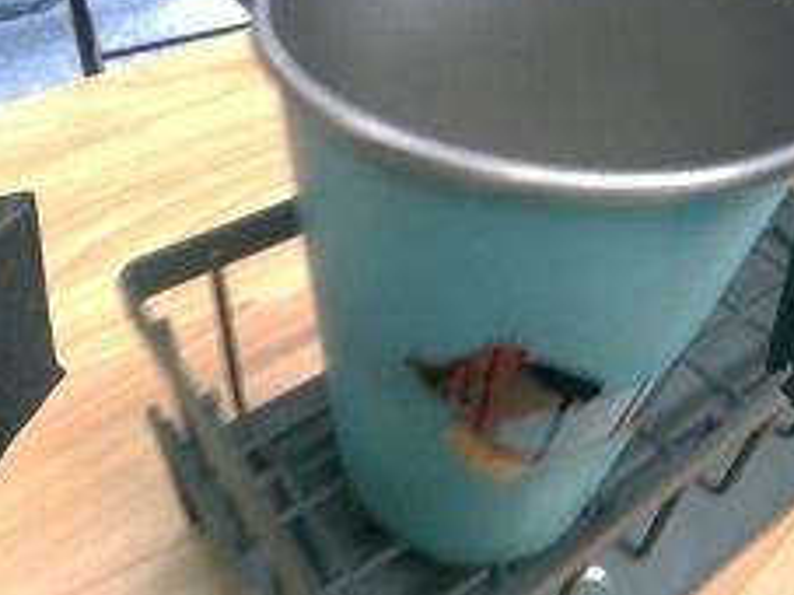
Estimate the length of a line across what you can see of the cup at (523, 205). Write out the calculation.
Real size ≈ 8.3 cm
Edge pixels: (255, 13), (698, 331)
Size in the image = √((698 - 255)² + (331 - 13)²) = 545 px
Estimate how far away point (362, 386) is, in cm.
13.3
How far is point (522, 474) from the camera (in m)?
0.131
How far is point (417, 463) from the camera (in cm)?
13.6
